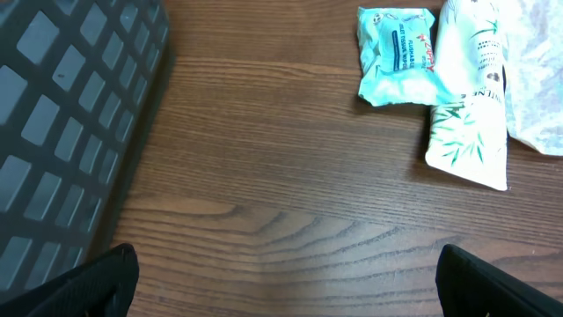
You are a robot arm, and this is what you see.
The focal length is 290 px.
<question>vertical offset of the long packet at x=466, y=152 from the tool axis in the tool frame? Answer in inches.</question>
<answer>0.9 down</answer>
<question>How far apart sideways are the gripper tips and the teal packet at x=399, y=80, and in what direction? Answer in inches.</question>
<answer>4.0 to the right</answer>
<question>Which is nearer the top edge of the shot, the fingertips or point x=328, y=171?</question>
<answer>point x=328, y=171</answer>
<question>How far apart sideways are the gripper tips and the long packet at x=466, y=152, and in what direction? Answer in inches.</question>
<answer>5.7 to the right</answer>
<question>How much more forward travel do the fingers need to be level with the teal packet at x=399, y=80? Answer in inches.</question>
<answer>7.2</answer>
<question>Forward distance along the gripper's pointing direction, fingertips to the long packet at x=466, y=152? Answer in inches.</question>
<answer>5.3</answer>
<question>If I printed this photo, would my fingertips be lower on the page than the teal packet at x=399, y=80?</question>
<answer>yes</answer>
